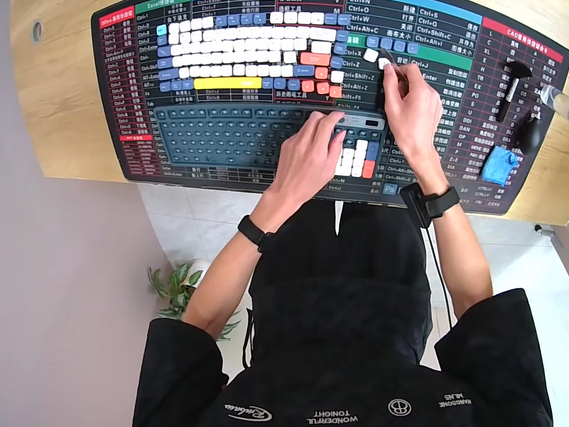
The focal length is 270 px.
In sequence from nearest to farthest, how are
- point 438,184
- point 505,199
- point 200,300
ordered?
point 438,184
point 200,300
point 505,199

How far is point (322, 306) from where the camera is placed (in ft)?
1.415

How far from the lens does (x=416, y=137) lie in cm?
31.8

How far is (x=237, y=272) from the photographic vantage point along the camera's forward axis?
38.5 centimetres

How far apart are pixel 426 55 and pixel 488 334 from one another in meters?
0.389

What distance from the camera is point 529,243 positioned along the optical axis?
1.268 meters

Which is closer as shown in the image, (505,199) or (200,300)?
(200,300)

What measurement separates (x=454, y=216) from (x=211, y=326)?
388 millimetres

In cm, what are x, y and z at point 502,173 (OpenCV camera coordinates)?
(40.6, -7.7, 38.6)

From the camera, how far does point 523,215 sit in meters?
0.447

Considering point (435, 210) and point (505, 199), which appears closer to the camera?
point (435, 210)

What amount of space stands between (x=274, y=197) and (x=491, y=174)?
40.1 cm

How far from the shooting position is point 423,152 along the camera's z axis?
32.3 cm

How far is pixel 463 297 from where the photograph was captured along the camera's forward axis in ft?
1.032

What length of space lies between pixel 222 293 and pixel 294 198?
0.174 m

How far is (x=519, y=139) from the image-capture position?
340mm

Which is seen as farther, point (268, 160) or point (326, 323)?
point (268, 160)

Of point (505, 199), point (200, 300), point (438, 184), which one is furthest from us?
point (505, 199)

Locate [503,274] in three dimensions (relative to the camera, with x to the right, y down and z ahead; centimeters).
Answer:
(156.0, 46.3, 145.8)

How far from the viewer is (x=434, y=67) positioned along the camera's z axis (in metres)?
0.315

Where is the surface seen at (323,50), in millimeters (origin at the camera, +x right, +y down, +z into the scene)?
(48, -232, 333)

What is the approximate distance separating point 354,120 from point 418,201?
0.510 feet

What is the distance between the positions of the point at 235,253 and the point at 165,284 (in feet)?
7.251
